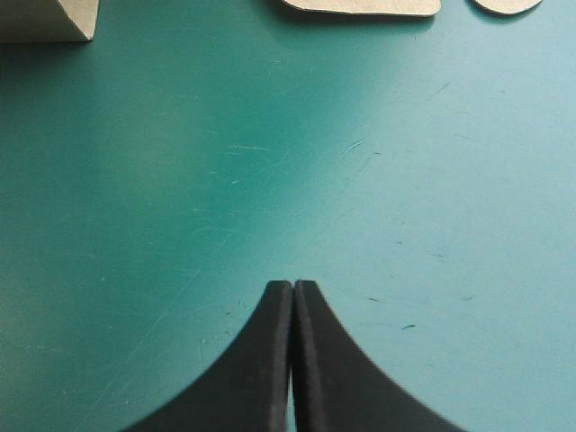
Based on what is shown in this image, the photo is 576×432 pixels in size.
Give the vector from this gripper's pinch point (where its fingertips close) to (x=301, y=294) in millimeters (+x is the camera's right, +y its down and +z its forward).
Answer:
(2, -8, -15)

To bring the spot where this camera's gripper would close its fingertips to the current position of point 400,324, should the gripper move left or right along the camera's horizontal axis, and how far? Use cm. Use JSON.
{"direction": "right", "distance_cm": 4.9}

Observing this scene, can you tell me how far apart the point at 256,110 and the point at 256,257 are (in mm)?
99

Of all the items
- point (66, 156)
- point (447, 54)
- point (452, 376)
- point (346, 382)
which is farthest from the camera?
point (447, 54)

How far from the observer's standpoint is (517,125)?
0.912 ft

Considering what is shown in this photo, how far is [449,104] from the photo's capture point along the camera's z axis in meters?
0.285

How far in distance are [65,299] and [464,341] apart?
0.176 m

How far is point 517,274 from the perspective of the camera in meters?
0.218

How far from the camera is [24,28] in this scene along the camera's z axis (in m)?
0.263

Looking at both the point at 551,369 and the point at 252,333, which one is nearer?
the point at 252,333

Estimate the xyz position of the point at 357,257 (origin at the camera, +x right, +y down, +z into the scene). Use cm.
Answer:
(3.4, 3.1, 21.7)

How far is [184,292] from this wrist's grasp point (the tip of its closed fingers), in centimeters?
9.3

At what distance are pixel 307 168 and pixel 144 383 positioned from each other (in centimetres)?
13.1

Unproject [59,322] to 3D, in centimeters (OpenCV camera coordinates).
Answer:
(-9.6, 5.4, 19.0)

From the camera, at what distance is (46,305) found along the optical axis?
19.3cm

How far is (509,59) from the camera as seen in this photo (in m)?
0.315

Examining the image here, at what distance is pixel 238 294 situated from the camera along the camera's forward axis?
0.663 feet

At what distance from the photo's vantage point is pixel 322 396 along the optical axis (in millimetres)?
68

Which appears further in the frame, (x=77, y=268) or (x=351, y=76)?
(x=351, y=76)

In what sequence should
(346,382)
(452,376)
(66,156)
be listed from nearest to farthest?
(346,382)
(452,376)
(66,156)

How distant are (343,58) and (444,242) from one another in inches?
5.70

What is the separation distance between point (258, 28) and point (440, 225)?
18.4cm

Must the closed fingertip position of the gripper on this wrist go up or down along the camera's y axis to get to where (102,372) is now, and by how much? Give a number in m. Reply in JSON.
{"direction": "down", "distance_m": 0.039}

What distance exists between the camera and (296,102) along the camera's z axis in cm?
27.5

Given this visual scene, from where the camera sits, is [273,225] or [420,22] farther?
[420,22]

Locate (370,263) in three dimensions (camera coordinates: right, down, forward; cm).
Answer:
(4.0, 3.3, 21.6)

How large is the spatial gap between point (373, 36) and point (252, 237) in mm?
183
